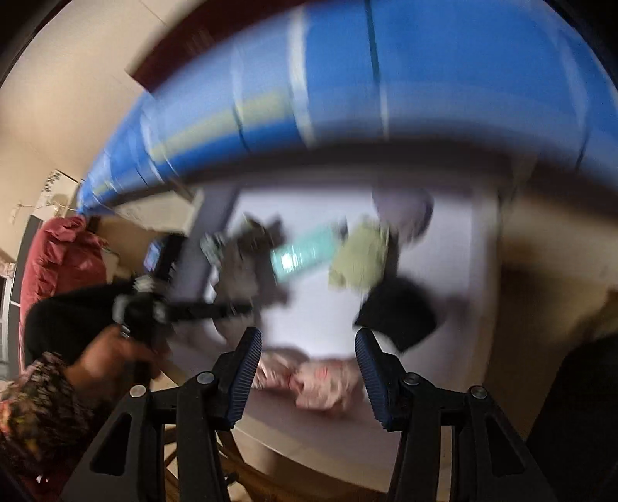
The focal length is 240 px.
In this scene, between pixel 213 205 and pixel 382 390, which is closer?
pixel 382 390

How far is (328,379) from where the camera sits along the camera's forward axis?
0.723 ft

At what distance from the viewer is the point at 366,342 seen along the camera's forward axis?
99 millimetres

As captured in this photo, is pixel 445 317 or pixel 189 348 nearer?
pixel 445 317

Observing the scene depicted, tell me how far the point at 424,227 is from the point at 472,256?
71 millimetres

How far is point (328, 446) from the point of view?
179 millimetres

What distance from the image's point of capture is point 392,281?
0.249 meters

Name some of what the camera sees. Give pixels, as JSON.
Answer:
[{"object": "patterned sleeve", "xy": [34, 402]}]

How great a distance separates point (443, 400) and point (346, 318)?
0.720 feet

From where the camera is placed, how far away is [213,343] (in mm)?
354

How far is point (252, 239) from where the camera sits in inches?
13.44

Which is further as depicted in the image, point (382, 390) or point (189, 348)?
point (189, 348)

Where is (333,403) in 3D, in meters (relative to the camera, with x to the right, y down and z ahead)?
(0.027, 0.144, 0.221)

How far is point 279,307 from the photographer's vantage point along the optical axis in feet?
1.059

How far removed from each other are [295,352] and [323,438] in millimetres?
121

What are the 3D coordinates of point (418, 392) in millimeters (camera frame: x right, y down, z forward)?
(37, 42, 65)

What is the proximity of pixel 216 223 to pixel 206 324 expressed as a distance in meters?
0.180

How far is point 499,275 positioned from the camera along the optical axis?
6.37 inches
